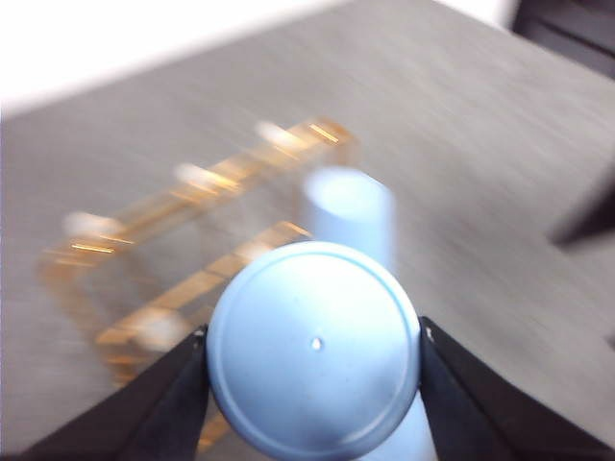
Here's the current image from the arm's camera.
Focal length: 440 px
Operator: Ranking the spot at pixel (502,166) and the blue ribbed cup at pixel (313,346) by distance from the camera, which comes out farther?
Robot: spot at pixel (502,166)
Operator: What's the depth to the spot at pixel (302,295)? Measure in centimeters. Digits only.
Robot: 11.5
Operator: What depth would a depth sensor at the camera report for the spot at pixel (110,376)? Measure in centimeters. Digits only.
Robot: 37.6
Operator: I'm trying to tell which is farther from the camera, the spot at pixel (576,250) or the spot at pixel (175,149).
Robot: spot at pixel (175,149)
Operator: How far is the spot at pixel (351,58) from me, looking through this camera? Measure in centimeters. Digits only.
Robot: 74.5
